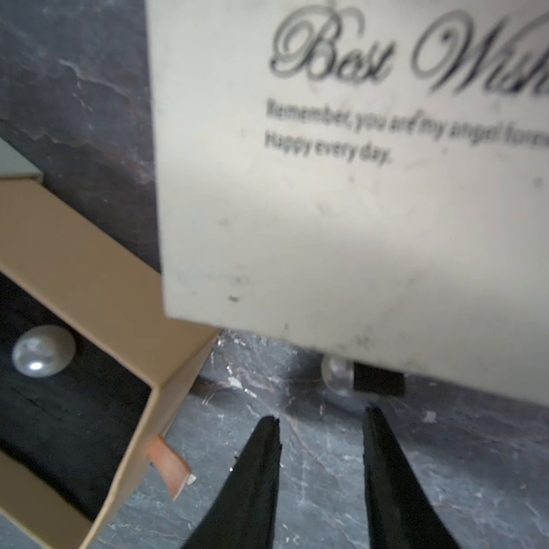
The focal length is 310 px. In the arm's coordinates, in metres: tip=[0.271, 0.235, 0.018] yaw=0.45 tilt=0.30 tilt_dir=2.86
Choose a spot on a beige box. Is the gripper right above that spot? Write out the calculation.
Beige box: at (8, 218)
Spot straight below the gripper: (324, 421)
Error right in the image ≈ -0.081 m
Error up in the image ≈ 0.062 m
Image right, in the arm's axes = (cos(yaw), sin(yaw)) = (cos(0.45), sin(0.45)) = (0.900, 0.435)
Image up, in the arm's axes = (-sin(yaw), cos(yaw)) = (-0.435, 0.900)
Move = error right · image right + error up · image up = -0.081 · (0.900, 0.435) + 0.062 · (-0.435, 0.900) = (-0.100, 0.021) m
Target = tip + move = (0.271, 0.235) + (-0.100, 0.021) = (0.171, 0.256) m
Distance to move = √((-0.100)² + 0.021²) = 0.102 m
Lined up (within 0.02 m)? 0.102 ≥ 0.02, so no
